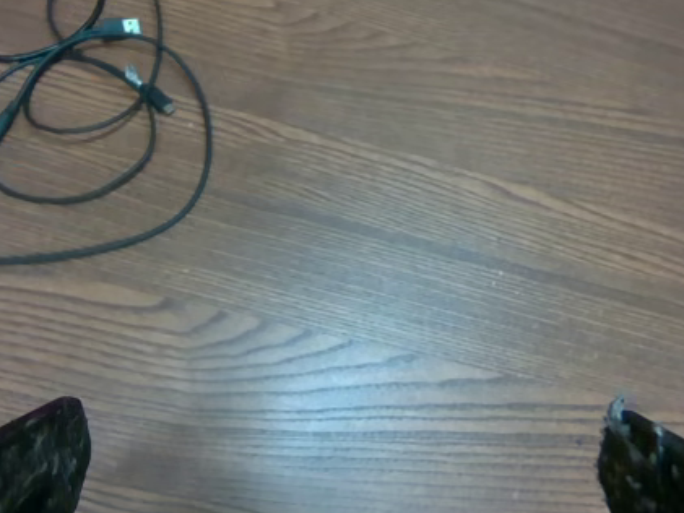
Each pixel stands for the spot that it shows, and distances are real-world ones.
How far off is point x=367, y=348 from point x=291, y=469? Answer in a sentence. The actual distance between point x=291, y=469 and point x=367, y=348 is close to 0.097 m.
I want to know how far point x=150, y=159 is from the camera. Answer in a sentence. The scene depth at point x=150, y=159 is 0.401 m.
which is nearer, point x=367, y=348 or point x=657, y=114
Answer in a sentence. Looking at point x=367, y=348 and point x=657, y=114, what sits nearer the lens is point x=367, y=348.
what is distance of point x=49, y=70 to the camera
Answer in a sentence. Looking through the camera, point x=49, y=70 is about 0.410 m away.
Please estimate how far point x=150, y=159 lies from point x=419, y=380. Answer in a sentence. The actual distance between point x=150, y=159 and point x=419, y=380 is close to 0.260 m.
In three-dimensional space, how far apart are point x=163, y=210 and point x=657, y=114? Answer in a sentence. Going straight from point x=163, y=210 to point x=657, y=114 covers 0.468 m.
